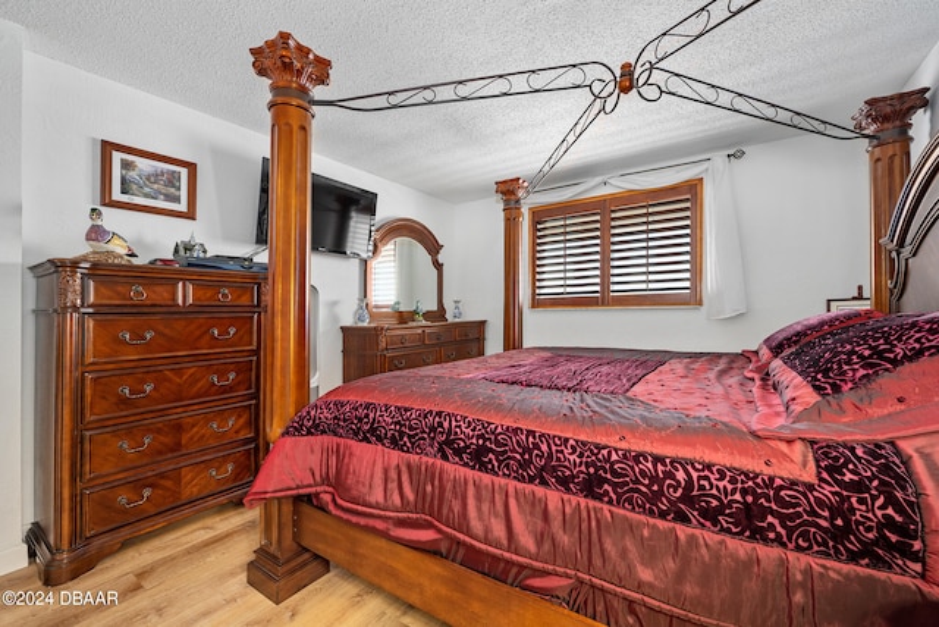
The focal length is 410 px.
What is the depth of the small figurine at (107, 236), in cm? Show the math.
Opposite edges: (92, 207), (134, 257)
Physical size: about 32.5 cm
Apparent size = sqrt((134 - 92)^2 + (257 - 207)^2) = 65 px
Distance = focal length * physical size / apparent size = 410 * 32.5 / 65 = 205.0 cm
